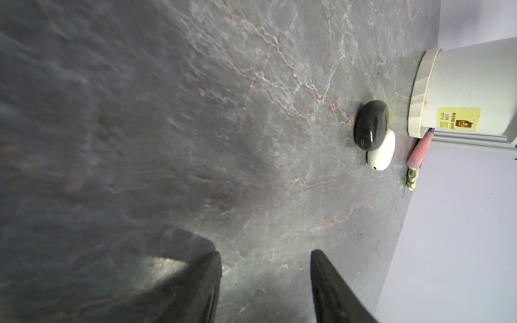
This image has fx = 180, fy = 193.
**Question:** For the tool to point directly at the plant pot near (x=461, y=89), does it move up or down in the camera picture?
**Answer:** Up.

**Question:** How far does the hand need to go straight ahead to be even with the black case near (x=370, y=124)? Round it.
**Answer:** 0.11 meters.

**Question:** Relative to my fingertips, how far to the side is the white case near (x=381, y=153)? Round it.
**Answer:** Right: 0.15 meters.

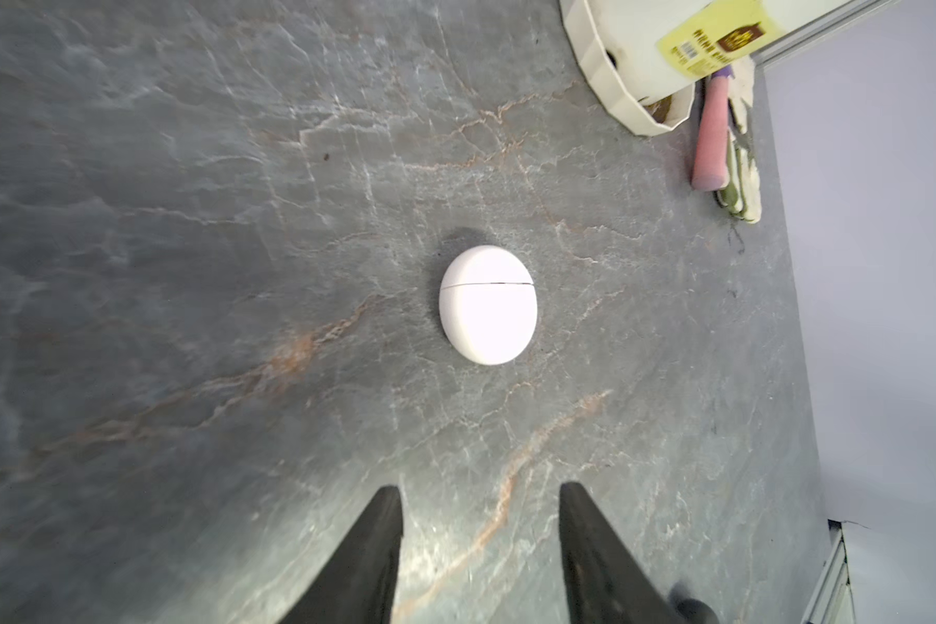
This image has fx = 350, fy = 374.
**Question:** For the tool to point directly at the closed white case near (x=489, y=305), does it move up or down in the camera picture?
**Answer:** Up.

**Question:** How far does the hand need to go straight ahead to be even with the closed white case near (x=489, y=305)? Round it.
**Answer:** 0.07 meters.

